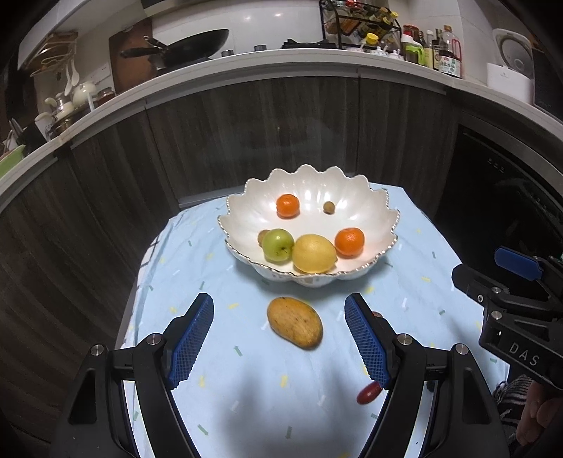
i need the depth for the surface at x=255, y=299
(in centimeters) The z-distance from the camera to the surface at x=255, y=299 is 28.8 cm.
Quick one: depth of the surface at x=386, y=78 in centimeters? Measured from the camera, the surface at x=386, y=78 is 42.6 cm away.
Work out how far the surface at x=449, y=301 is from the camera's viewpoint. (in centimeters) The image puts the surface at x=449, y=301 at a depth of 23.2 cm.
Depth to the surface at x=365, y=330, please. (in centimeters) The camera depth at the surface at x=365, y=330 is 8.4 cm.
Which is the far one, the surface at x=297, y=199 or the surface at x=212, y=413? Of the two, the surface at x=297, y=199 and the surface at x=212, y=413, the farther is the surface at x=297, y=199.
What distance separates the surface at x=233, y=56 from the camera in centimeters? The surface at x=233, y=56 appears at a camera distance of 36.2 cm.
